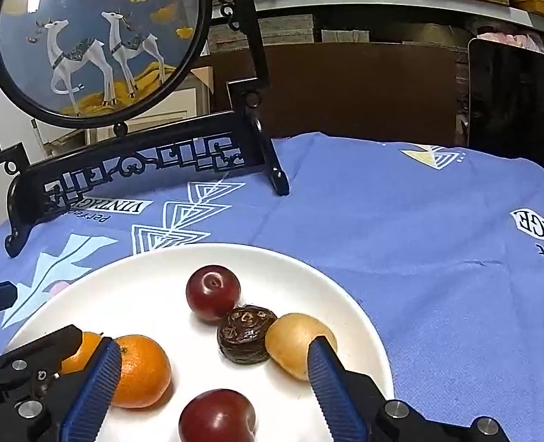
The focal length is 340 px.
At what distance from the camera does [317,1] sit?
2.974 ft

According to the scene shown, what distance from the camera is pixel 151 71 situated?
1.229 feet

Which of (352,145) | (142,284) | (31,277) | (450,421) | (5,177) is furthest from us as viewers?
(5,177)

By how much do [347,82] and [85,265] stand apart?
0.937 m

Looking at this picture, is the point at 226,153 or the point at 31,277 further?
the point at 226,153

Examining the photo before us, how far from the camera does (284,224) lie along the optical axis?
352mm

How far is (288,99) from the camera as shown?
108.0cm

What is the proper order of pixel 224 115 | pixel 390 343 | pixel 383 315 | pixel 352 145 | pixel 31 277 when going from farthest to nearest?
pixel 352 145, pixel 224 115, pixel 31 277, pixel 383 315, pixel 390 343

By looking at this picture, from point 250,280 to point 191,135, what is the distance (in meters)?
0.255

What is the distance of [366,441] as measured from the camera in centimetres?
6.8

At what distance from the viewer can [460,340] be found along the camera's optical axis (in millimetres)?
199

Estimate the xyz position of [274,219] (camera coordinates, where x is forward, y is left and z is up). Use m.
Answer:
(0.362, -0.002, 0.001)

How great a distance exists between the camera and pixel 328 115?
3.478ft

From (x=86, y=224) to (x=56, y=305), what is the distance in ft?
0.672

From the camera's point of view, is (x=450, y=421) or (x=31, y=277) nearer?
(x=450, y=421)

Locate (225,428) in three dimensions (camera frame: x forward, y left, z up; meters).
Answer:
(0.131, 0.018, -0.093)

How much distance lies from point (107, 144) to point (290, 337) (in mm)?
362

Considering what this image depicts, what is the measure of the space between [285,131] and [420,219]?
0.863 meters

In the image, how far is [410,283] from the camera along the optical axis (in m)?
0.255

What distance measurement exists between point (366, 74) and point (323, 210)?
775 millimetres

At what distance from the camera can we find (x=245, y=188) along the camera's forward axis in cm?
43.7

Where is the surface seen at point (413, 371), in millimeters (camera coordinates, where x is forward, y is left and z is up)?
(187, -93, -91)

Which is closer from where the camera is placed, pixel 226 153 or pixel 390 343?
pixel 390 343
